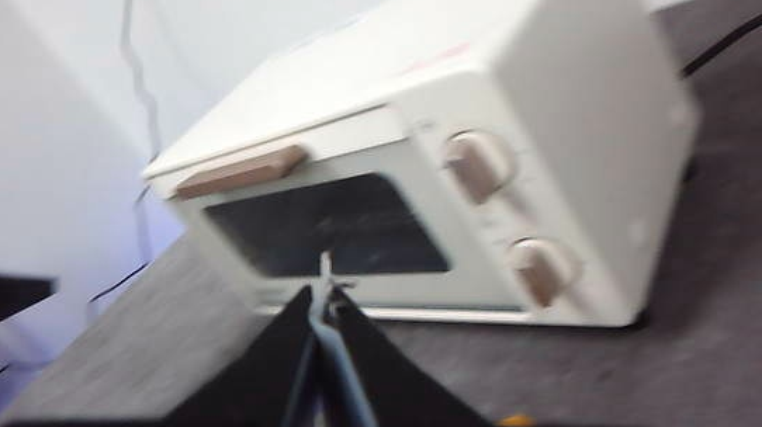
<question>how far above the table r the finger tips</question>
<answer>approximately 23.7 cm</answer>
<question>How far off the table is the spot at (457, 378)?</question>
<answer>approximately 0.0 cm</answer>
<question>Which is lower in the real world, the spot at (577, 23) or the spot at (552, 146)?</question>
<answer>the spot at (552, 146)</answer>
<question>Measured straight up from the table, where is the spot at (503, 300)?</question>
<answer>approximately 4.9 cm</answer>
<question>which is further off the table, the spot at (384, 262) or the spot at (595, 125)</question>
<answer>the spot at (595, 125)</answer>
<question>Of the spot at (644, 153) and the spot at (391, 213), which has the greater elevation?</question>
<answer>the spot at (391, 213)</answer>
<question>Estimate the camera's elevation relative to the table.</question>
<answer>approximately 30.2 cm</answer>
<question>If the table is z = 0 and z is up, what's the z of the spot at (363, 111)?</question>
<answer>approximately 19.9 cm</answer>
